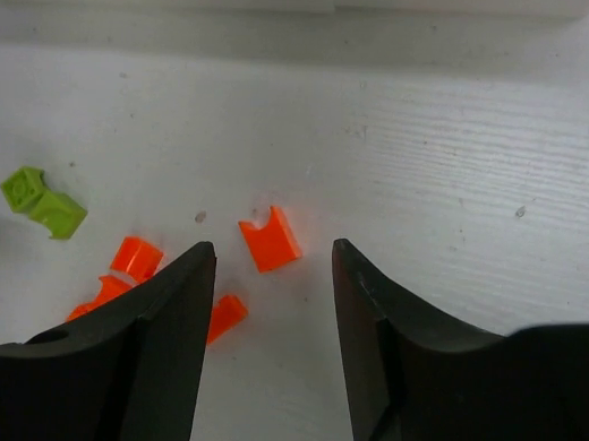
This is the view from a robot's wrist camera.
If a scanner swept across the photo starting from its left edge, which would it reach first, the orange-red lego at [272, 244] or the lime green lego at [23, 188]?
the lime green lego
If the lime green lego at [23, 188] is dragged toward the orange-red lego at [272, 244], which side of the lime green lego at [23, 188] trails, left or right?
left
